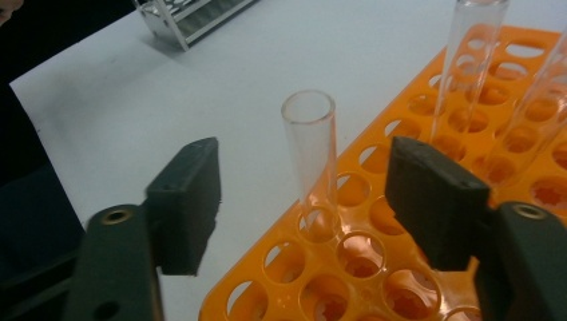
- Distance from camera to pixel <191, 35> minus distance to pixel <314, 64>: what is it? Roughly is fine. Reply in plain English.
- Pixel <191, 35> is 9 centimetres farther back.
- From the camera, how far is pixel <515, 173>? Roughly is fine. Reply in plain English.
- I'd estimate 12 centimetres.
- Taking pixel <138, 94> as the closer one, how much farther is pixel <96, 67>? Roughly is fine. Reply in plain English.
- By about 8 centimetres.
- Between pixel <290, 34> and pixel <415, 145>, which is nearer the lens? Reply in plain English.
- Pixel <415, 145> is nearer the lens.
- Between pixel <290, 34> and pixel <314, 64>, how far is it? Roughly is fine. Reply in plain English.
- 8 centimetres
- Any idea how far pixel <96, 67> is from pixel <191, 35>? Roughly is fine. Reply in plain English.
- About 16 centimetres apart.
